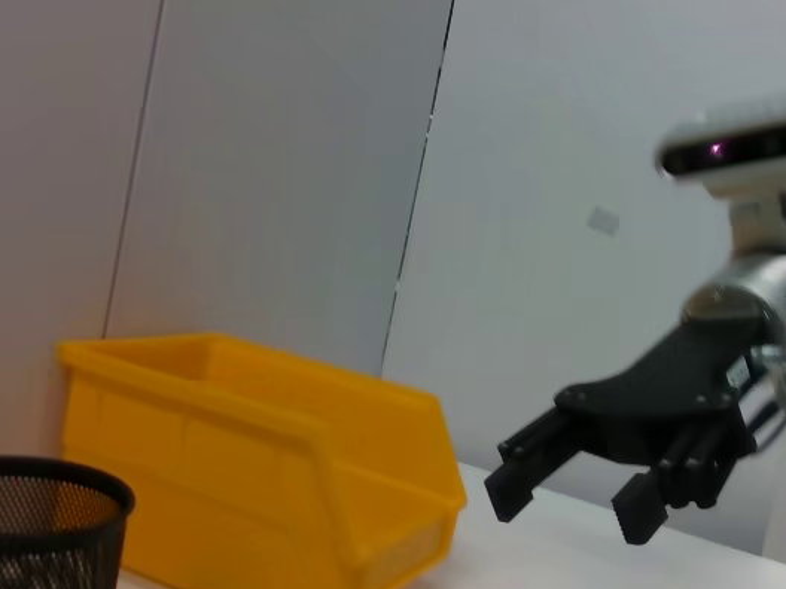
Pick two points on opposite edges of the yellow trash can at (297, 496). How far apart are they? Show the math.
Actual span ≈ 23.7 cm
Endpoints: (64, 431), (451, 539)
Span in pixels = √((451 - 64)² + (539 - 431)²) = 402 px
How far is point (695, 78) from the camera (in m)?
0.843
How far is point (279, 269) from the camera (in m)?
0.723
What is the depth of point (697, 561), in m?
0.739
